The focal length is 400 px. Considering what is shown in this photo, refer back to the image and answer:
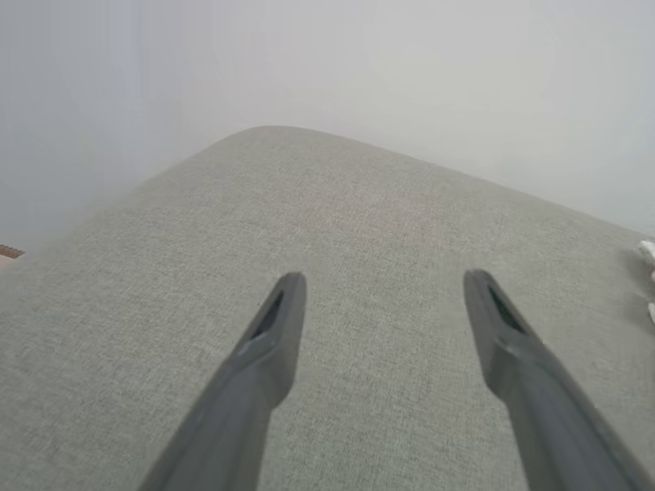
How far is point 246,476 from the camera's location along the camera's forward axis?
68 mm

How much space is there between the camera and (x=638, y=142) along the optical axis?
52.5 cm

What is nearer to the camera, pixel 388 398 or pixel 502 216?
pixel 388 398

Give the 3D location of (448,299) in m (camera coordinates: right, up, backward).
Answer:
(0.086, -0.039, -0.275)

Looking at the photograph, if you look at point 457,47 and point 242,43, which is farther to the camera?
point 242,43

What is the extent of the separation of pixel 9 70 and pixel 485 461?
0.77 metres

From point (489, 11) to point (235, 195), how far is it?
43.7 centimetres

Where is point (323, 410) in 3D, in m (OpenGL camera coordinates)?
(-0.001, -0.086, -0.214)

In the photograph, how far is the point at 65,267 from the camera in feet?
0.93

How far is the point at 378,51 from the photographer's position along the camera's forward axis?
59.1 centimetres

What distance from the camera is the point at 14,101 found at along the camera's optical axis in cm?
63.7

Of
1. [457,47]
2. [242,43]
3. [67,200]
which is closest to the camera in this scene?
[457,47]

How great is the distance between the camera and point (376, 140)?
26.40 inches

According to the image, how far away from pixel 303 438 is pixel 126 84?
801 mm

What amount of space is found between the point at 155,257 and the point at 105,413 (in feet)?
0.36

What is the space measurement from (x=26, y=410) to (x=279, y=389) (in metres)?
0.19

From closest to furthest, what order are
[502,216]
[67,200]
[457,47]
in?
[502,216], [457,47], [67,200]

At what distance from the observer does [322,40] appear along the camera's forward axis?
613 mm

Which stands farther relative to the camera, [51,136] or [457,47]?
[51,136]

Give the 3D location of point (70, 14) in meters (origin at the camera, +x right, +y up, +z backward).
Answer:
(-0.401, 0.363, -0.647)

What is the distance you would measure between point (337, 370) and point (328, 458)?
1.78 inches

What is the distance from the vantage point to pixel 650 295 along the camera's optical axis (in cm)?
30.1

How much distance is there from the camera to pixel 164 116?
80.1cm
